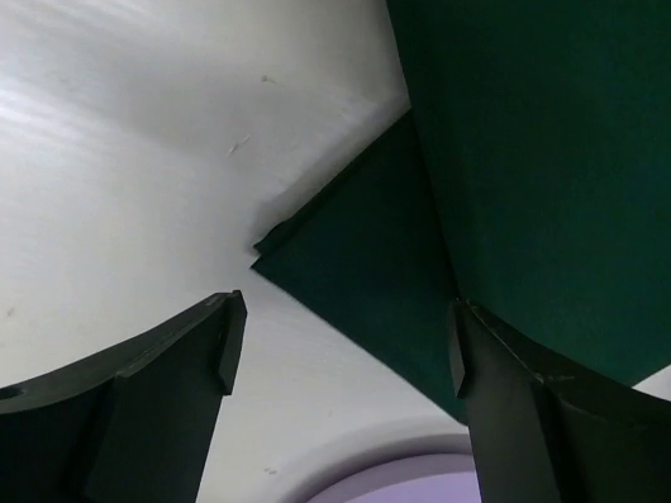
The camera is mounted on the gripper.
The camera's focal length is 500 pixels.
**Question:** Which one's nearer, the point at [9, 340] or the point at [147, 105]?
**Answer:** The point at [147, 105]

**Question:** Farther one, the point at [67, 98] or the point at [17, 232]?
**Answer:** The point at [17, 232]

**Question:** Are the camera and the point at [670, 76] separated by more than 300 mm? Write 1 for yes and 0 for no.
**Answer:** 0

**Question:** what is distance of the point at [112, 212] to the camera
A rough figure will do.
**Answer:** 179 mm

